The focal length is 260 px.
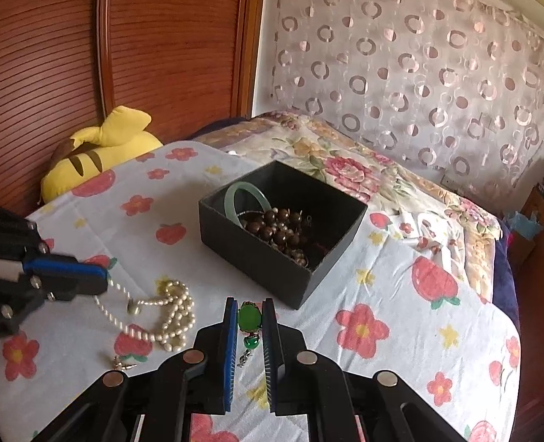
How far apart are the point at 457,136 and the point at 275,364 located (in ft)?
6.765

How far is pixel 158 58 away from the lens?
76.7cm

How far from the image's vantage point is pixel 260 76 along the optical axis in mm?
2077

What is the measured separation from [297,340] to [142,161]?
41.9 cm

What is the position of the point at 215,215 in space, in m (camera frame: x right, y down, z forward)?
(-0.052, -0.005, 0.234)

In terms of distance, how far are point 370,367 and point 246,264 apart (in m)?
0.149

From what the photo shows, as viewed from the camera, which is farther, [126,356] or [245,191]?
[245,191]

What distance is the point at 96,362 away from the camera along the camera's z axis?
0.154 metres

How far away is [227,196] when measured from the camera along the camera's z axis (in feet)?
0.841

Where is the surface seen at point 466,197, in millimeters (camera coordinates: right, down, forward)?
(1529, -216, 1607)

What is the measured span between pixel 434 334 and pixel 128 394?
282 millimetres

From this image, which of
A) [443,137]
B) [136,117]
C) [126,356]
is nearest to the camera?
[126,356]

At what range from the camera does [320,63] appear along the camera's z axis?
1767 millimetres

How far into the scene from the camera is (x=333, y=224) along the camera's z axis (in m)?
0.294

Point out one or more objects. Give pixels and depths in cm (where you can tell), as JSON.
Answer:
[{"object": "green stone pendant necklace", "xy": [250, 317]}, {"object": "pale green bangle", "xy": [247, 201]}, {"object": "black open box", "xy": [280, 232], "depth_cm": 26.1}, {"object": "wooden headboard", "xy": [40, 55]}, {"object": "yellow plush toy", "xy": [103, 156], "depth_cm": 58.7}, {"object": "pearl necklace", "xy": [171, 319]}]

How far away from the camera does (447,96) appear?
136.7cm

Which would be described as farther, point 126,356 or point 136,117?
point 136,117

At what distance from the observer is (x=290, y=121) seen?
126.9 centimetres
